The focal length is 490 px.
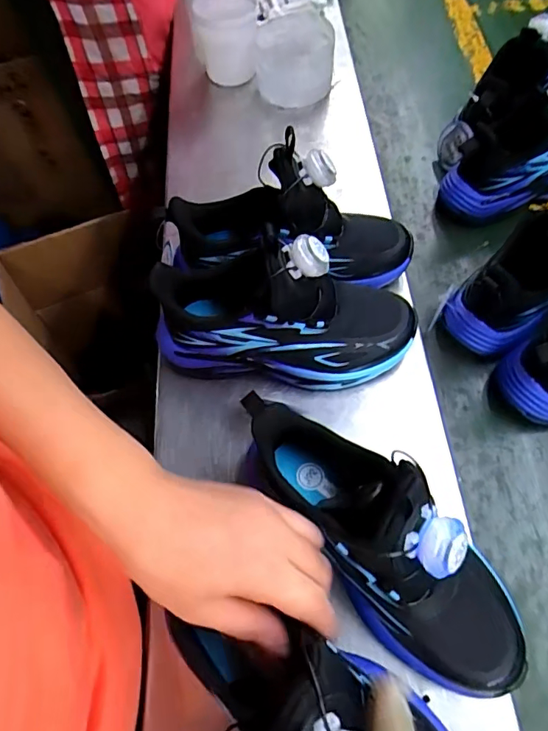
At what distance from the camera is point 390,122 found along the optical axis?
0.615 m

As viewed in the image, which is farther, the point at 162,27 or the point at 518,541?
the point at 162,27

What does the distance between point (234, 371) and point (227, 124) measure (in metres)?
0.356

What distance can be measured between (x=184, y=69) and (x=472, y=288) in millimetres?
478

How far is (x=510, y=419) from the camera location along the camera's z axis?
42.9 centimetres

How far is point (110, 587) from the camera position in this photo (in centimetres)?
30.4

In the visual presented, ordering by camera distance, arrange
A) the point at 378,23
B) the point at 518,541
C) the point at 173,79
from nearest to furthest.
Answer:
the point at 518,541 → the point at 173,79 → the point at 378,23

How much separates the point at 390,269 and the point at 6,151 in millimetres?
1078

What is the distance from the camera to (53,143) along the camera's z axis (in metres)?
1.125

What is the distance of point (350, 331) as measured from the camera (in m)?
0.389

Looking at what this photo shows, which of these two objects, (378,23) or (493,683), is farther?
(378,23)

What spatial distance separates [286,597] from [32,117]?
1.193 meters

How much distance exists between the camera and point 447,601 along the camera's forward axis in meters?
0.297

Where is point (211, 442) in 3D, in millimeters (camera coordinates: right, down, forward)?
(-54, 65, 414)

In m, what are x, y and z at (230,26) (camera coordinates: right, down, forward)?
(-0.052, -0.400, 0.573)

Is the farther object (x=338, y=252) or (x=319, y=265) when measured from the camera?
(x=338, y=252)

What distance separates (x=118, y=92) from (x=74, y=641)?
0.724 metres

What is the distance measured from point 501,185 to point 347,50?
12.63 inches

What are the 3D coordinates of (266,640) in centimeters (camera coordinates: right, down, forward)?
(-0.4, 14.4, 25.6)

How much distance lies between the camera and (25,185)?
119.7 centimetres

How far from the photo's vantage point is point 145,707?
33.1cm

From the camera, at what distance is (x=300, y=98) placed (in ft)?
1.927

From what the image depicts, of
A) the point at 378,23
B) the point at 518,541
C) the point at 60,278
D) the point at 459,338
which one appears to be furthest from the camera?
the point at 60,278
